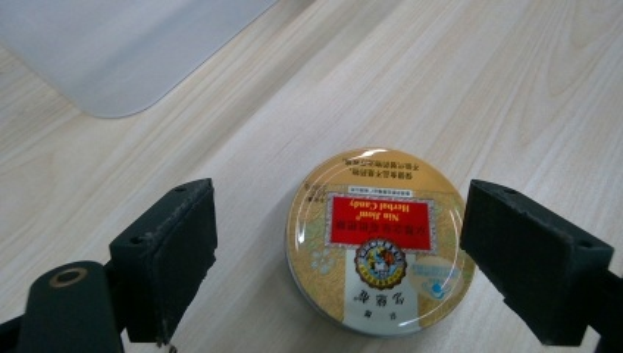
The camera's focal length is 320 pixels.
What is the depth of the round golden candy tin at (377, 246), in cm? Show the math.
Real size ≈ 6.9 cm
Edge pixels: (361, 149), (393, 334)
Size in pixels = √((393 − 361)² + (334 − 149)²) = 188 px
Distance from the camera = focal length × real size ÷ size in pixels = 320 × 6.9 ÷ 188 = 11.7 cm
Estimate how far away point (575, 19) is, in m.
0.20
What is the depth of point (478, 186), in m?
0.09
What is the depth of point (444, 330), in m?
0.13
